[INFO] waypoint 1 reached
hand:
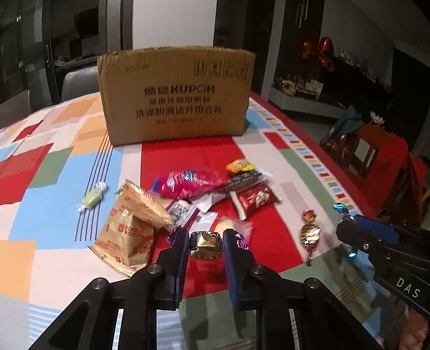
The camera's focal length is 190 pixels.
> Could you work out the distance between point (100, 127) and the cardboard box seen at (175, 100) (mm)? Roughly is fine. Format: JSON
{"answer_mm": 201}
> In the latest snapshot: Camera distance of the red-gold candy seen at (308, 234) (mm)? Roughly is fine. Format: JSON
{"answer_mm": 175}
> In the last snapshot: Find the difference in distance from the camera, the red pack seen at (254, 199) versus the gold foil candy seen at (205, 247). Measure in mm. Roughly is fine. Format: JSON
{"answer_mm": 90}
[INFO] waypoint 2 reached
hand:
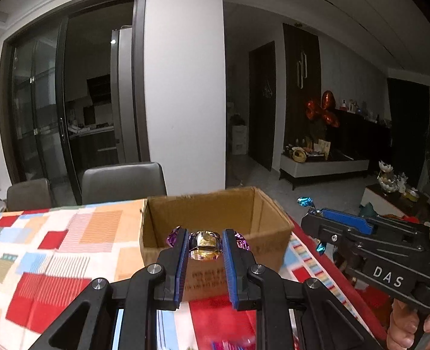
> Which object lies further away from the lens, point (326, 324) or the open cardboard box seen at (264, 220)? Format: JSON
{"answer": "open cardboard box seen at (264, 220)"}
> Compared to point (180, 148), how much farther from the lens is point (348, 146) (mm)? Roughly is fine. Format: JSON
{"answer_mm": 1198}
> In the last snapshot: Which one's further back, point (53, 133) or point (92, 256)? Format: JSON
{"answer": "point (53, 133)"}
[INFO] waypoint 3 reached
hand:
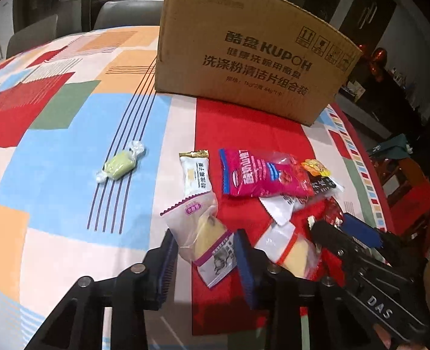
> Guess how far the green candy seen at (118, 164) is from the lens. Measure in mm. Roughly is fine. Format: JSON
{"answer_mm": 133}
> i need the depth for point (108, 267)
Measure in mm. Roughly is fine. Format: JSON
{"answer_mm": 99}
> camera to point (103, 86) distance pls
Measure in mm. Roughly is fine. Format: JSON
{"answer_mm": 201}
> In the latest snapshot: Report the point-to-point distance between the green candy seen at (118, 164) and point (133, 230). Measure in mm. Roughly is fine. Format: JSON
{"answer_mm": 53}
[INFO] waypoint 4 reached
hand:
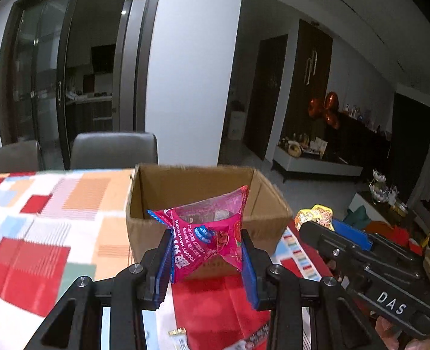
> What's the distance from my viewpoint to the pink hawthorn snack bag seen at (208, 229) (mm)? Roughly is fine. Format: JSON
{"answer_mm": 96}
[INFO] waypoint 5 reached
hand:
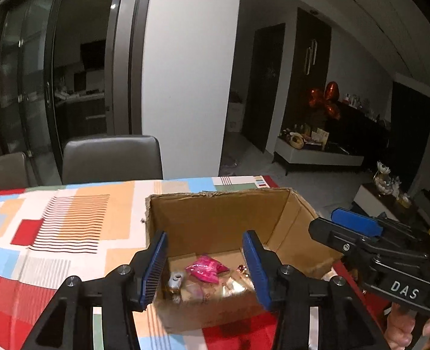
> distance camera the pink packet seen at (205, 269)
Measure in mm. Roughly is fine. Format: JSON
{"answer_mm": 265}
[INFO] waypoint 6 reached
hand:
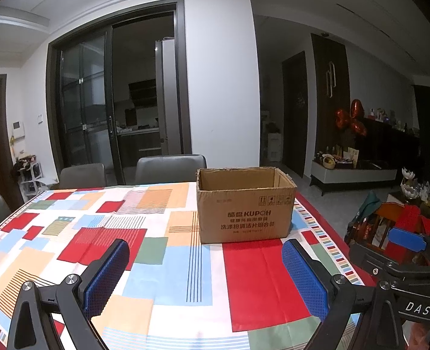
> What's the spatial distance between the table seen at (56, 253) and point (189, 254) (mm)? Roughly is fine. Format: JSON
{"answer_mm": 405}
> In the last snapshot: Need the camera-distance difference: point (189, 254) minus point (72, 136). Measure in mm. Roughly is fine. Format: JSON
{"answer_mm": -1123}
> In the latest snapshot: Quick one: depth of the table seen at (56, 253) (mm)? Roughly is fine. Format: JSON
{"answer_mm": 355}
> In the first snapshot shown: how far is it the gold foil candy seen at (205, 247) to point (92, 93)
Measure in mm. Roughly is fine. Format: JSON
{"answer_mm": 706}
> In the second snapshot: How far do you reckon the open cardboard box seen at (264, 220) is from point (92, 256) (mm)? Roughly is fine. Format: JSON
{"answer_mm": 427}
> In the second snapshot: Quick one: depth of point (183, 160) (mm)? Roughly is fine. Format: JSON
{"answer_mm": 1426}
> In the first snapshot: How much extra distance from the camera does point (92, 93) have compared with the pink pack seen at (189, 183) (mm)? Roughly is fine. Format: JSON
{"answer_mm": 338}
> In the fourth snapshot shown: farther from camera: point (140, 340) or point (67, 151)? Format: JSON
{"answer": "point (67, 151)"}
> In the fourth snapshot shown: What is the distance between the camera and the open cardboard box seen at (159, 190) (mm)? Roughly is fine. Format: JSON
{"answer_mm": 343}
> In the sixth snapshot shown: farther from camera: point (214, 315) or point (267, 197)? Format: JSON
{"answer": "point (267, 197)"}
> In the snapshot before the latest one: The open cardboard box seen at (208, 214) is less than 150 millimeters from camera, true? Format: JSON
{"answer": false}
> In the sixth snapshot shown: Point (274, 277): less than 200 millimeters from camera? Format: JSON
{"answer": false}
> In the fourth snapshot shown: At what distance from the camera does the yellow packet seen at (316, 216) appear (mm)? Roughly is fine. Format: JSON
{"answer_mm": 141}
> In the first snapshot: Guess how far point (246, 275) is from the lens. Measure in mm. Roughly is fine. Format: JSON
{"answer_mm": 70}
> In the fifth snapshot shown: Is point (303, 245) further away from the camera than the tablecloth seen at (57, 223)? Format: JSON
{"answer": false}
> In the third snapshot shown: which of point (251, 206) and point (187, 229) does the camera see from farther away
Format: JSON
{"answer": "point (251, 206)"}
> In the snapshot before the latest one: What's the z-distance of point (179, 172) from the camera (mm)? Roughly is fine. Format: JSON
{"answer_mm": 1441}
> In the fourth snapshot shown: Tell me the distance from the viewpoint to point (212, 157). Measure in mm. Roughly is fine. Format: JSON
{"answer_mm": 1528}
